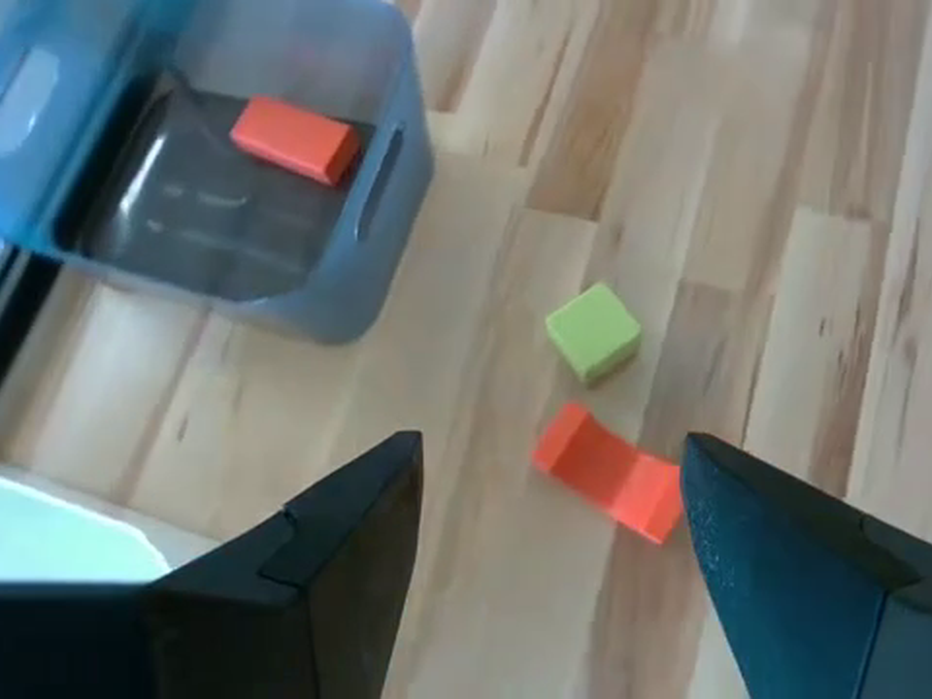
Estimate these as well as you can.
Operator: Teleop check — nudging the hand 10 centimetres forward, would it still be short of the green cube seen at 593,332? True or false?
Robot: True
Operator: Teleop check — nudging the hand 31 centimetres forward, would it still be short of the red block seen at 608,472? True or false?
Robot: False
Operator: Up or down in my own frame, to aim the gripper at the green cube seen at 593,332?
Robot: down
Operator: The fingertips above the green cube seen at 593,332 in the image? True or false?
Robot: False
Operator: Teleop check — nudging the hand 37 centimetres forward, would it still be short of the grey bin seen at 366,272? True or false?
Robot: False
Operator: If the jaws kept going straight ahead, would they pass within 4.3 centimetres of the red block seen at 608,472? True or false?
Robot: False
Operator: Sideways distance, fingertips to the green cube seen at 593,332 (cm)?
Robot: right 2.6
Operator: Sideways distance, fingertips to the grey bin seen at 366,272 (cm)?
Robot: left 7.1
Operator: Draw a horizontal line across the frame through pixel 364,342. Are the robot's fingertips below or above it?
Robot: Below
